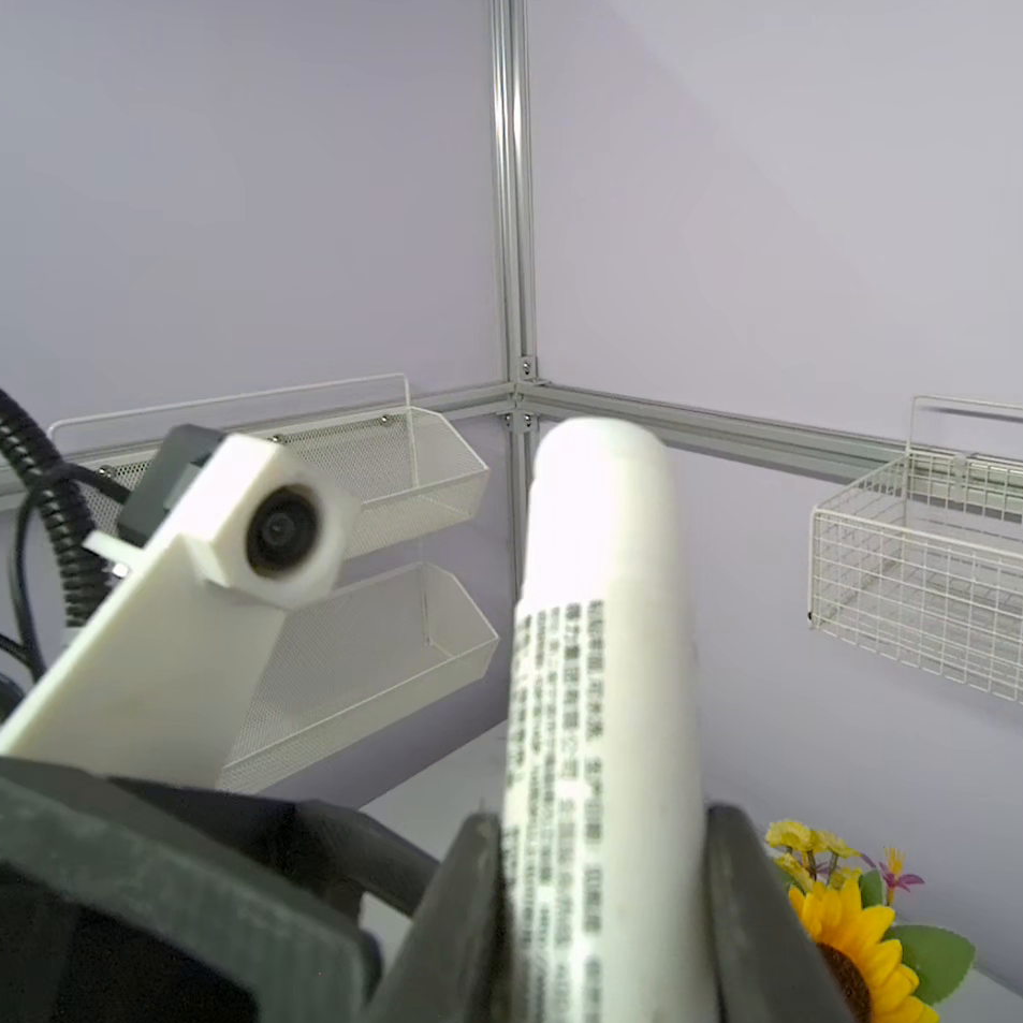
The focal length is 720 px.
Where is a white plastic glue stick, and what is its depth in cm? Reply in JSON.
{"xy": [613, 969], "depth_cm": 6.6}
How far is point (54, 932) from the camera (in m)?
0.108
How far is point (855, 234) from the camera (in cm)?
58.4
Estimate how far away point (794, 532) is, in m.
0.676
